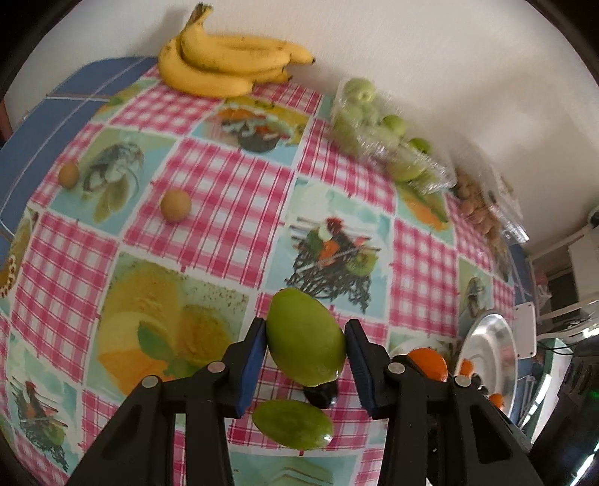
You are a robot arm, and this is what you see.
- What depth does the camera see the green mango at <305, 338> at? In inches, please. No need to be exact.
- 4 inches.
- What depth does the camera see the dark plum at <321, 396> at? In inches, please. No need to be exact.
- 6 inches.
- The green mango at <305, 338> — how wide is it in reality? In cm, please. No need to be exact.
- 4 centimeters.
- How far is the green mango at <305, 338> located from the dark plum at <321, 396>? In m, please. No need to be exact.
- 0.07 meters.
